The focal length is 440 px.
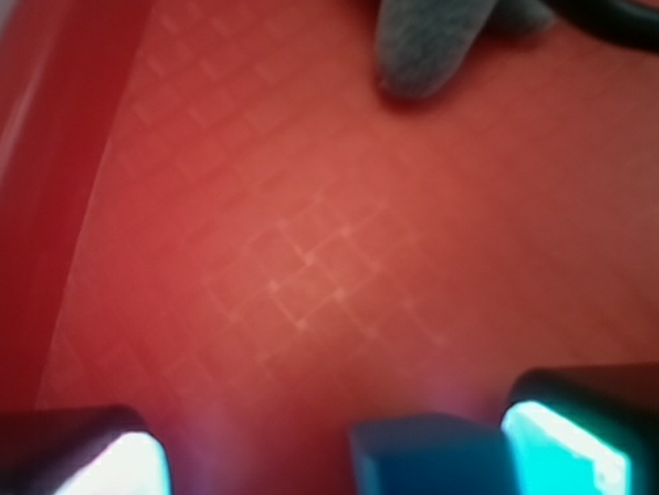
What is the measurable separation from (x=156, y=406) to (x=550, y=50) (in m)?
0.118

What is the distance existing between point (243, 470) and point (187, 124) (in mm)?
72

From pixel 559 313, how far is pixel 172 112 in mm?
89

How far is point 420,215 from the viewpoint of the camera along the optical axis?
0.091 m

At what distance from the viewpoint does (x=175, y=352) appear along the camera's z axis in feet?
0.267

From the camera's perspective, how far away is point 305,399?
3.13 inches

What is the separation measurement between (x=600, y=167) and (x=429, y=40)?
4.9 cm

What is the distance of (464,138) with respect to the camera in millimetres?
98

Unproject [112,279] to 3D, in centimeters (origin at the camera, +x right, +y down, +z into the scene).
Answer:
(-4.3, 0.6, 8.5)

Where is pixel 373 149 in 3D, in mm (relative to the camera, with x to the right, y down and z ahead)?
(10, -22, 98)

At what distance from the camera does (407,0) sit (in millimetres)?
82

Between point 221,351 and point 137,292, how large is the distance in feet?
0.067

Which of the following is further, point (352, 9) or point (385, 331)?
point (352, 9)

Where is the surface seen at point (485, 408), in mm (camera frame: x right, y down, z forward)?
(29, 30, 78)

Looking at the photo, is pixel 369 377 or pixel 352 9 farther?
pixel 352 9

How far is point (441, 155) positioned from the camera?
9.7 centimetres

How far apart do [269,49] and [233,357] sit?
0.072 meters

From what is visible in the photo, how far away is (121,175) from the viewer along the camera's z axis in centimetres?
8.9

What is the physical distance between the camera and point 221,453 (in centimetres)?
8.1

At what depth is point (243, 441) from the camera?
0.262 feet
